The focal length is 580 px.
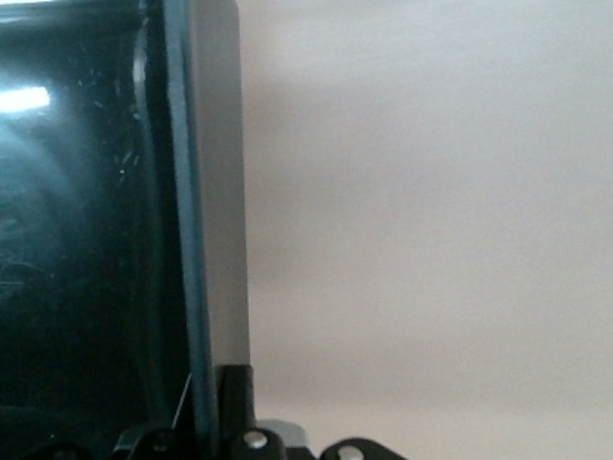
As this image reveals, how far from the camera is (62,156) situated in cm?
22.6

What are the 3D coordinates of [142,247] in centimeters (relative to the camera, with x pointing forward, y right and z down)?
(23.7, -6.9, 0.7)

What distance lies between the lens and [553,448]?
1.309ft

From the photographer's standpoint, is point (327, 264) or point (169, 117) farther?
point (327, 264)

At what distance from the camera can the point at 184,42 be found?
10.2 cm

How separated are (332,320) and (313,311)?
14mm

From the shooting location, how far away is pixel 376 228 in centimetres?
36.0

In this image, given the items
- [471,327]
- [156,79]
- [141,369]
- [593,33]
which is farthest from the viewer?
[471,327]

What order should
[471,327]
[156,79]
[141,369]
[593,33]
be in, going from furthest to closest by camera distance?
1. [471,327]
2. [593,33]
3. [141,369]
4. [156,79]

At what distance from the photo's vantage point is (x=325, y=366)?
38.8 centimetres

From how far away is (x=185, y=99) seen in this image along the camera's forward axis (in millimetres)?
105

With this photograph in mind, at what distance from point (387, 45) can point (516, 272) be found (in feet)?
0.526

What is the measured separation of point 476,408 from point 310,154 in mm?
200

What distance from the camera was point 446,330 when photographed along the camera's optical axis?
1.240 ft

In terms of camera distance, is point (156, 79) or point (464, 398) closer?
point (156, 79)

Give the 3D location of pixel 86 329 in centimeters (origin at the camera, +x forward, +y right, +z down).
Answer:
(24.9, -9.7, 4.4)

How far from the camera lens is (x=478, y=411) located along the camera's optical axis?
1.290ft

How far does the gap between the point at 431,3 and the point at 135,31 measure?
185 mm

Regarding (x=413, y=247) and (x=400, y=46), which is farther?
(x=413, y=247)

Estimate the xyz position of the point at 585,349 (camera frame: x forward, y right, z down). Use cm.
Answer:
(37.9, 17.4, 7.4)

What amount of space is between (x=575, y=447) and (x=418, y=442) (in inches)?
3.96

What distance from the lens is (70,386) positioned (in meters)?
0.257

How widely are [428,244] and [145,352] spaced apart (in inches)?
7.42
